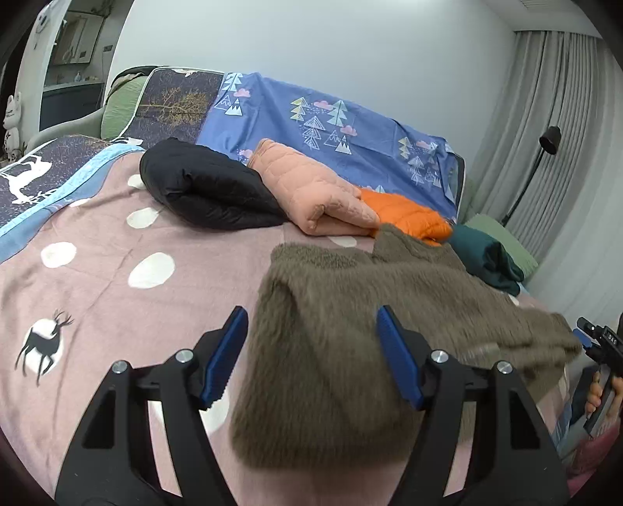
The range from the camera to the spot at pixel (411, 87) is 1152 mm.
Between the spot at pixel (249, 150) and the spot at pixel (273, 181), the one lying at greater depth is the spot at pixel (249, 150).
Looking at the spot at pixel (351, 185) and the spot at pixel (416, 81), what sits nearer the lens is the spot at pixel (351, 185).
